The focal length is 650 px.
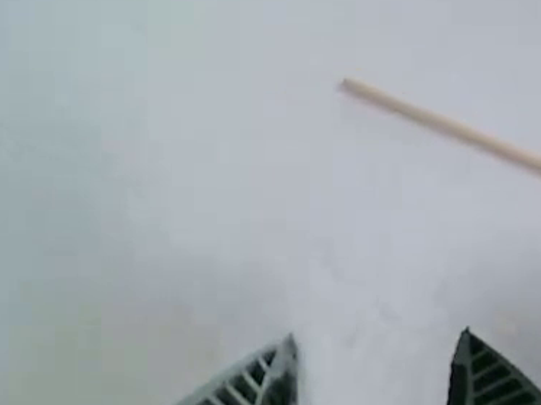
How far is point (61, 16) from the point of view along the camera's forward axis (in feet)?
1.124

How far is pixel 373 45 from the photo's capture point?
306 millimetres

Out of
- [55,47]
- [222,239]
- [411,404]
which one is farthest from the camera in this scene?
[55,47]

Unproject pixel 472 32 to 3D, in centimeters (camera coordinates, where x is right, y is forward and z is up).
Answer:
(9.4, 30.2, 8.0)

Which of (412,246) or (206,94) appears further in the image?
(206,94)

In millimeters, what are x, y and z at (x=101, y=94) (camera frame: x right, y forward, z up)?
(-76, 311, 49)

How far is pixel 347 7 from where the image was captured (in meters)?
0.321

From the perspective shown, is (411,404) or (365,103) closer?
(411,404)

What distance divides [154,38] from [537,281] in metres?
0.210

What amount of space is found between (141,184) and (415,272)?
0.395ft

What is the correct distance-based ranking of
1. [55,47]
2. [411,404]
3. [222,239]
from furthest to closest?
[55,47] → [222,239] → [411,404]

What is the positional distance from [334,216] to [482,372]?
0.488 feet

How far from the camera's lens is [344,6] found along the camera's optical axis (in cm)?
32.1

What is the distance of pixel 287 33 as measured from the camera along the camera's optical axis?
1.039 ft

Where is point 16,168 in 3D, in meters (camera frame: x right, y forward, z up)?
(-0.108, 0.295, 0.014)

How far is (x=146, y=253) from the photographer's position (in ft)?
0.862

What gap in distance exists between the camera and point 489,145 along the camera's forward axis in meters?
0.268

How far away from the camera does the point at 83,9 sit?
0.343 meters

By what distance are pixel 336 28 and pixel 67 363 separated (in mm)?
190

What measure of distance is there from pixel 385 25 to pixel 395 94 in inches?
1.69

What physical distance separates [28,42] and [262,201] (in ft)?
0.501

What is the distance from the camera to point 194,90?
30.5 centimetres
